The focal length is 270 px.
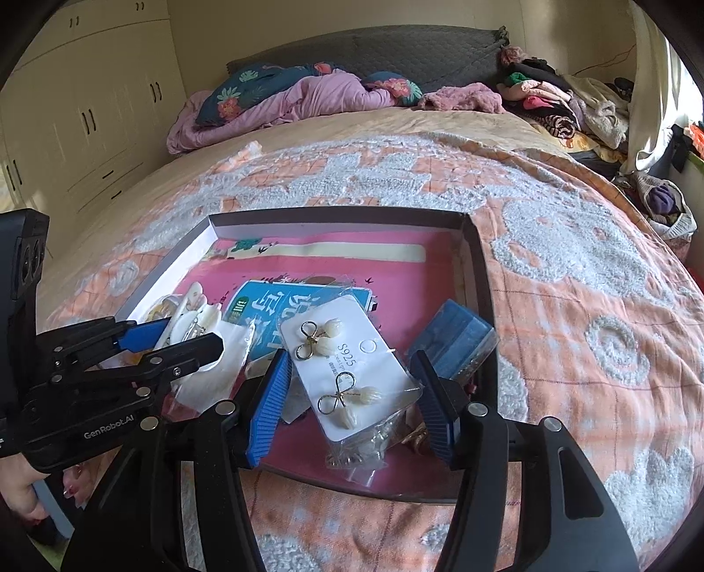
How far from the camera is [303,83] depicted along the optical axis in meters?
1.10

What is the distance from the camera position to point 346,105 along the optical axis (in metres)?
1.13

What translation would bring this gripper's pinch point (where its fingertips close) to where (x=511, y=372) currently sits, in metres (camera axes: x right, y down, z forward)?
(0.102, 0.016, 0.015)

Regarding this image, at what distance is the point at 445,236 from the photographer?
24.2 centimetres

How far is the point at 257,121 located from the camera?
118.9 cm

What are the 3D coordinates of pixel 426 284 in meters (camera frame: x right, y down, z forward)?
(0.063, -0.004, 0.218)

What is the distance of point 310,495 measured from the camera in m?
0.12

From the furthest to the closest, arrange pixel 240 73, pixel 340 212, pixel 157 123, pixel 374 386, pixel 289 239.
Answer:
pixel 157 123 > pixel 240 73 > pixel 289 239 > pixel 340 212 > pixel 374 386

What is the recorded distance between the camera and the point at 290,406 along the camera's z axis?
0.457ft

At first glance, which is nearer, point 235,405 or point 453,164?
point 235,405

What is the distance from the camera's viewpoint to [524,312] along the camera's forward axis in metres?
0.18

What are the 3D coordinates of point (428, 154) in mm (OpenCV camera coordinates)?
(161, -273, 486)

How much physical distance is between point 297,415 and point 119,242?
1.944 feet

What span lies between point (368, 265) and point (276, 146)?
2.346ft

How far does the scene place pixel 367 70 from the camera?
1385 mm

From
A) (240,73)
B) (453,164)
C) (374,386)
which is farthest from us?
(240,73)

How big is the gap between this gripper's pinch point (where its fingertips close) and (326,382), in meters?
0.03

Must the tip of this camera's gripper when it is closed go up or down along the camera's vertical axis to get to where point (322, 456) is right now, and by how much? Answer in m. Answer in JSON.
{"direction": "down", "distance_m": 0.055}

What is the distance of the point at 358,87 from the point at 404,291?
1.36 metres

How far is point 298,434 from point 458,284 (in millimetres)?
163

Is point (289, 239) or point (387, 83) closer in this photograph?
point (289, 239)

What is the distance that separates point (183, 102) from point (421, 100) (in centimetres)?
244.1

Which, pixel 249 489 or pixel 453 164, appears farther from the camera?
pixel 453 164

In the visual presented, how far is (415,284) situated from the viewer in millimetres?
220

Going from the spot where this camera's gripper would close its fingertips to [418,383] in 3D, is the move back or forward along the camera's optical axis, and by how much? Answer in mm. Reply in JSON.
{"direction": "back", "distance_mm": 30}

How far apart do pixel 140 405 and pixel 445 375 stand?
5.37 inches

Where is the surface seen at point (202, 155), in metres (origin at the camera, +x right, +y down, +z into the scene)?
(-0.682, -0.615, 1.004)
